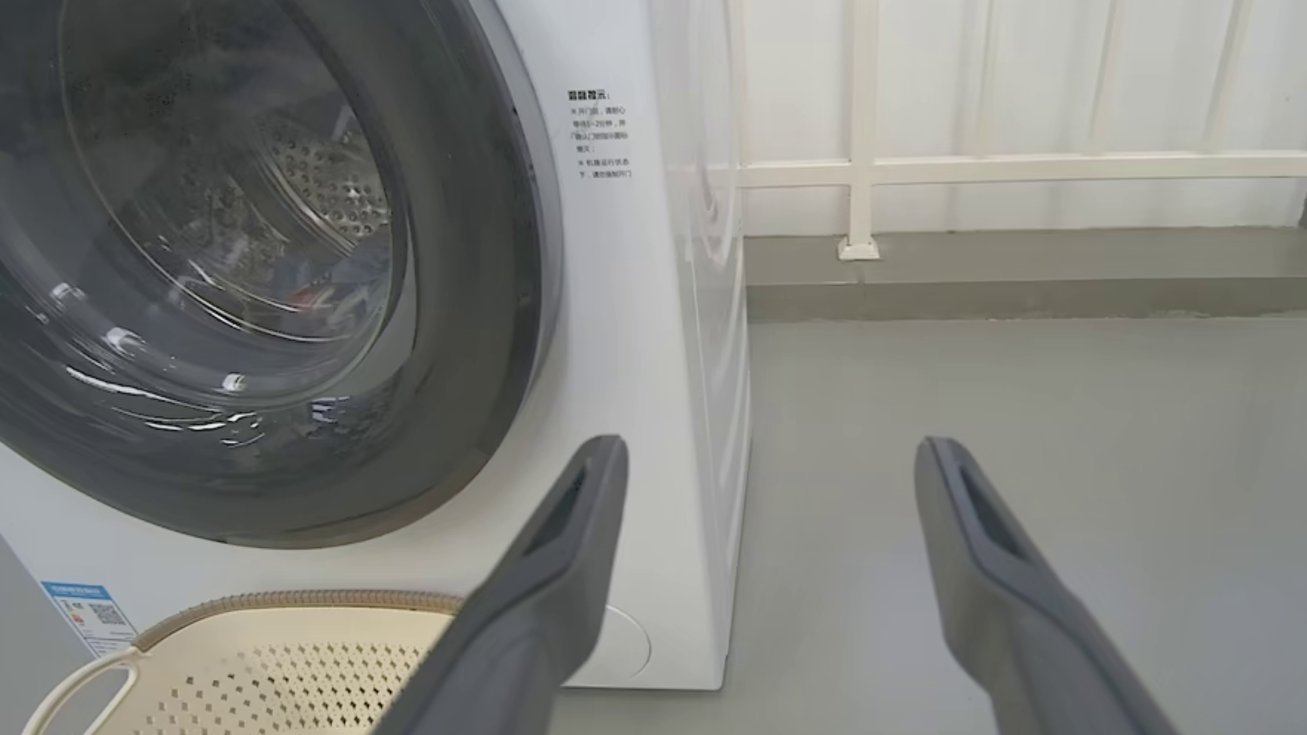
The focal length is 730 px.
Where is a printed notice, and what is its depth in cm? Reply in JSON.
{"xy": [600, 120], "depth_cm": 37.0}
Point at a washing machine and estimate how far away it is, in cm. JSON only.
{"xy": [270, 86], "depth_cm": 41.0}
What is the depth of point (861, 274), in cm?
113.1
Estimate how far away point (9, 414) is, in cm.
44.1
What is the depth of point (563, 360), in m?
0.435
